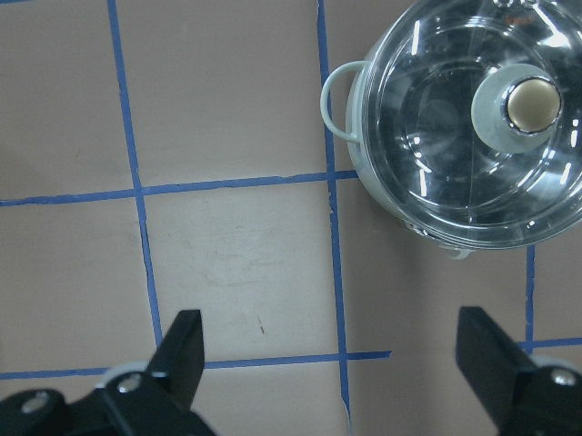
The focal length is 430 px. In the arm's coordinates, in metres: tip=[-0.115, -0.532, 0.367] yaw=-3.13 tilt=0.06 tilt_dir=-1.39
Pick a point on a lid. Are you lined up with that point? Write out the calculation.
Lid: at (514, 163)
Going straight down, the gripper lands at: (318, 205)
Error right in the picture ≈ 0.208 m
Error up in the picture ≈ 0.050 m
Picture right, in the arm's axes = (cos(yaw), sin(yaw)) = (cos(-3.13), sin(-3.13)) = (-1.000, -0.012)
Picture up, in the arm's axes = (-sin(yaw), cos(yaw)) = (0.012, -1.000)
Move = error right · picture right + error up · picture up = 0.208 · (-1.000, -0.012) + 0.050 · (0.012, -1.000) = (-0.207, -0.052) m
Target = tip + move = (-0.115, -0.532) + (-0.207, -0.052) = (-0.322, -0.584) m
Length of the move = √((-0.207)² + (-0.052)²) = 0.213 m
Lined up (within 0.02 m)? 0.213 ≥ 0.02, so no
